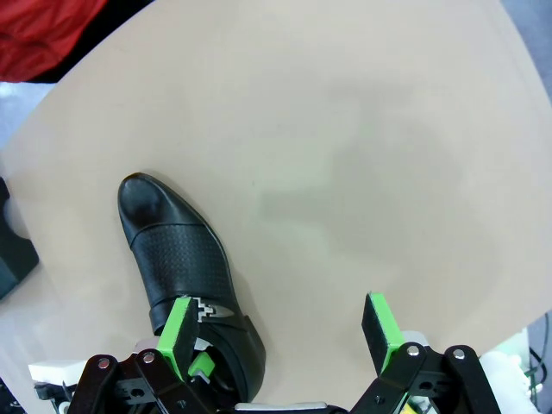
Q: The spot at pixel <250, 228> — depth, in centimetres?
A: about 33.1 centimetres
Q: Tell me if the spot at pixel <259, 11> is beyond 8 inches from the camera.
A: yes
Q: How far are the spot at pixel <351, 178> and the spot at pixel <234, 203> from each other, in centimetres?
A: about 12.5 centimetres
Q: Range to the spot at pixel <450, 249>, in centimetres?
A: about 30.8 centimetres
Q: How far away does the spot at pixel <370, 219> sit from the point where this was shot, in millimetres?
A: about 314 millimetres
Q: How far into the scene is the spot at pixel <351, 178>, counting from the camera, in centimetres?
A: about 30.9 centimetres
